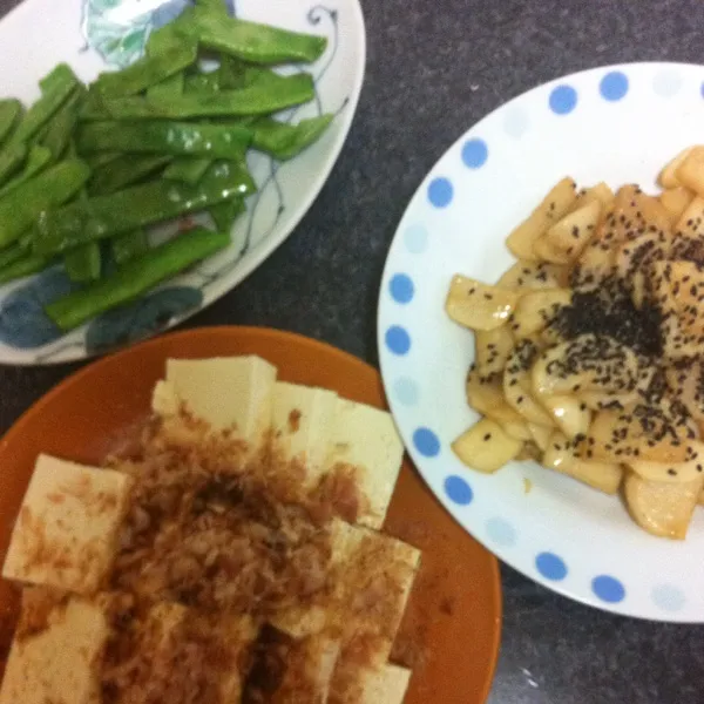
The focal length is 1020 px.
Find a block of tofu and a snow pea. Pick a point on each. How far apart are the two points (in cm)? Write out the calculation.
Block of tofu: at (373, 593), depth ≈ 34.8 cm
Snow pea: at (210, 101), depth ≈ 36.0 cm
Offset across the image ≈ 18.0 cm
Depth offset = 36.0 - 34.8 = 1.2 cm
Total distance = √(offset across the image² + depth offset²) = √(18.0² + 1.2²) = 18.0 cm
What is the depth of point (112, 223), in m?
0.351
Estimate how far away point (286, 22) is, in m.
0.372
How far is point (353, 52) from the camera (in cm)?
35.8
